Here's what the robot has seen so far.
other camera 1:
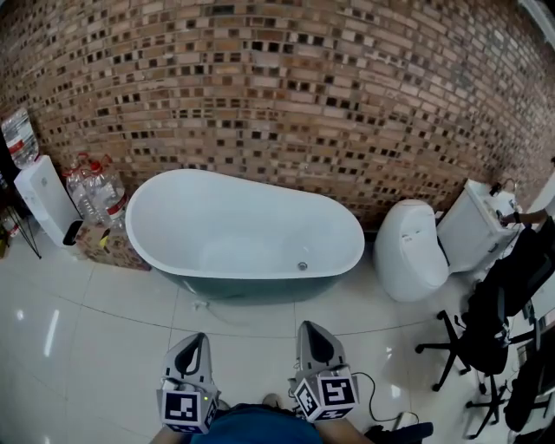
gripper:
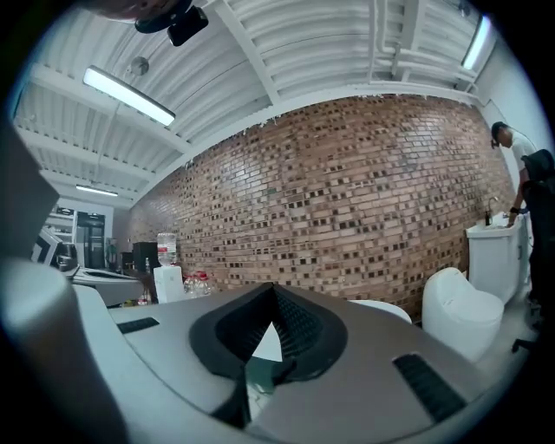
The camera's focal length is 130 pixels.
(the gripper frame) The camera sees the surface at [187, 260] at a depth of 1.57 meters.
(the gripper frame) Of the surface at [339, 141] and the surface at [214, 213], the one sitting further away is the surface at [214, 213].
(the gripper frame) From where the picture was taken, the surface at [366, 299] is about 0.84 meters away.
